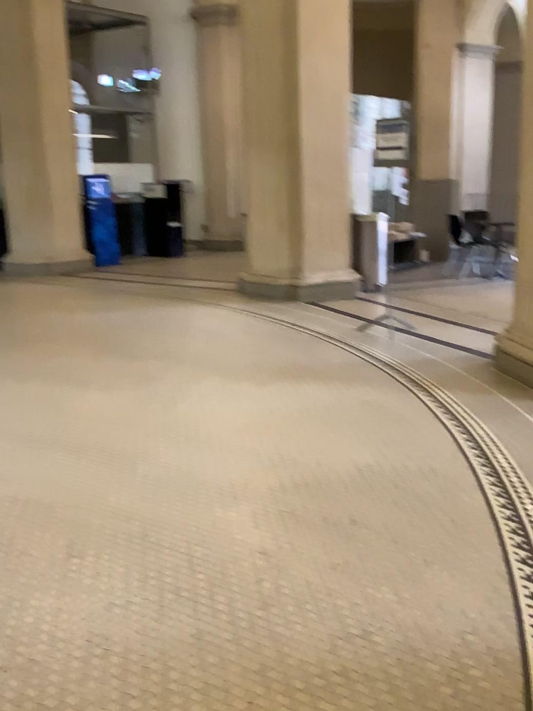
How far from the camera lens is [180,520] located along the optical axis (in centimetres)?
336

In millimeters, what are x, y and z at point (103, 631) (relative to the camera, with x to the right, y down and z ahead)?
(-504, 854, 2572)

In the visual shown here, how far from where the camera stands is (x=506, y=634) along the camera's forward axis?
2457 millimetres

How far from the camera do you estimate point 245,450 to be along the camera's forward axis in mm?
4135

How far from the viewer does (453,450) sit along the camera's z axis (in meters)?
4.05

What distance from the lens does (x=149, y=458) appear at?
406cm

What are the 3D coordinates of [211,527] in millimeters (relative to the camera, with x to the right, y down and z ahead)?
(-220, 685, 3282)

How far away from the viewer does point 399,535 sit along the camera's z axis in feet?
10.4

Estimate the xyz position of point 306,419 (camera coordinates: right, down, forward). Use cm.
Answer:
(23, 36, 458)

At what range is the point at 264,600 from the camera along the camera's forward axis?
8.93 ft

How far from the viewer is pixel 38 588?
2.84 metres

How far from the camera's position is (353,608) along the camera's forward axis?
2.65m

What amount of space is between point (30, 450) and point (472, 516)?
2.24 metres
